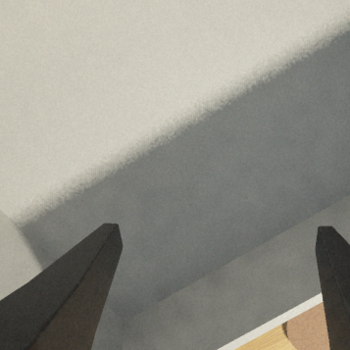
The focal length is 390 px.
Is the camera more than 50 centimeters away from the spot at pixel column 161, row 50? Format: JSON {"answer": false}
checking depth order, the spot at pixel column 141, row 296 or the spot at pixel column 6, row 273 nearer the camera? Format: JSON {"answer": "spot at pixel column 6, row 273"}
The bin at pixel column 193, row 114 — depth? Use cm. Format: JSON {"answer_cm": 22.4}
Is the spot at pixel column 229, row 288 set back farther from the camera than the spot at pixel column 239, row 75? Format: JSON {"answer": true}
From where this photo was taken, how far away is the spot at pixel column 286, row 73? Use cm. Format: JSON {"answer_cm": 21.5}
